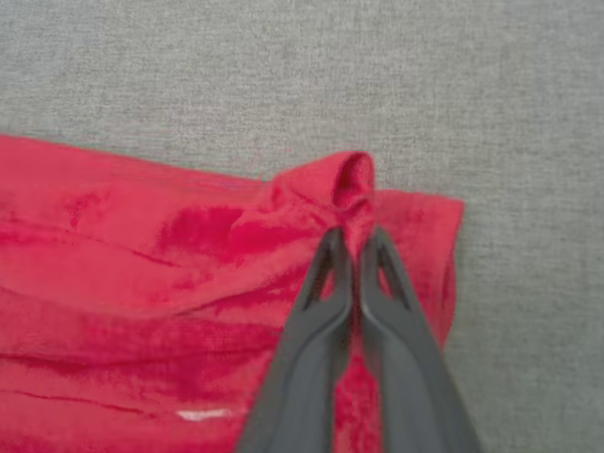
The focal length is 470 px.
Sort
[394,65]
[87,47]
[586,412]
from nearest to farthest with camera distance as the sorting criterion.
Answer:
[586,412], [394,65], [87,47]

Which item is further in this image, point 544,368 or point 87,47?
point 87,47

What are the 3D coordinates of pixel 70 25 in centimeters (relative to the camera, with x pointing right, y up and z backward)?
(-10.5, 9.2, -21.5)

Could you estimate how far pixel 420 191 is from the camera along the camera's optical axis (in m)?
0.161

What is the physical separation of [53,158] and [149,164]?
4.2 cm

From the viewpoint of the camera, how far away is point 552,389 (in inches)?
5.58

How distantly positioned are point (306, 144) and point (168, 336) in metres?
0.085

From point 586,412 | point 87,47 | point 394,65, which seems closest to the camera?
point 586,412

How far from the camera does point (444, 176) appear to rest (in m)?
0.160

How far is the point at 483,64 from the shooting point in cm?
16.4

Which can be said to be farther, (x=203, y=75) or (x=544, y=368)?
(x=203, y=75)

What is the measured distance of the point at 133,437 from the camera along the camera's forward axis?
0.168 meters

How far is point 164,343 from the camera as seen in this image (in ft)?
0.555

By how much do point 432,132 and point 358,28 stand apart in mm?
53

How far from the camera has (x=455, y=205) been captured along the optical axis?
0.509 feet

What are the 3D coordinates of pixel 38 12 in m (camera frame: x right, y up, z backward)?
(-0.123, 0.100, -0.222)

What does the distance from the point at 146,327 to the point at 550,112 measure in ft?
0.536

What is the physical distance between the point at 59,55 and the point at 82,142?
1.84 inches

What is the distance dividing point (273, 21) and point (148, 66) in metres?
0.056

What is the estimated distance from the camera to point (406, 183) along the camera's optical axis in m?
0.162

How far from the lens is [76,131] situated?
200mm

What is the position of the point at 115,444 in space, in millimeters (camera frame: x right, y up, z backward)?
(-65, -77, -169)

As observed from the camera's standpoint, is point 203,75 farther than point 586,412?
Yes
